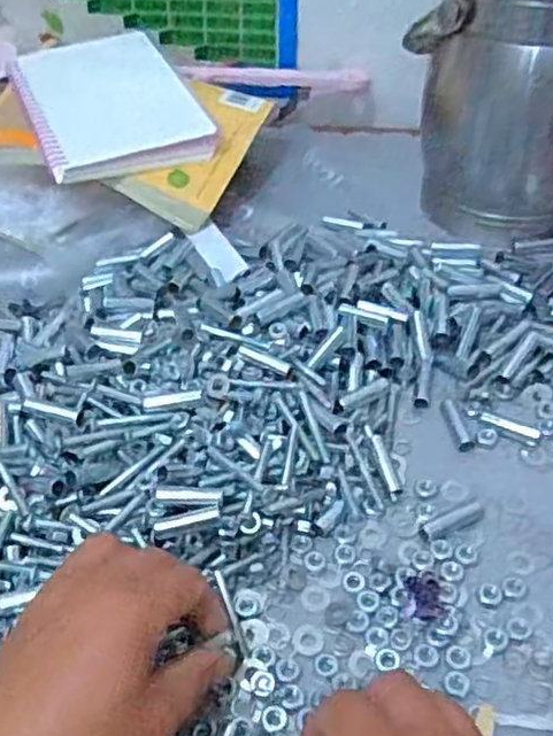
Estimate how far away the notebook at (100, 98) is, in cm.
69.1
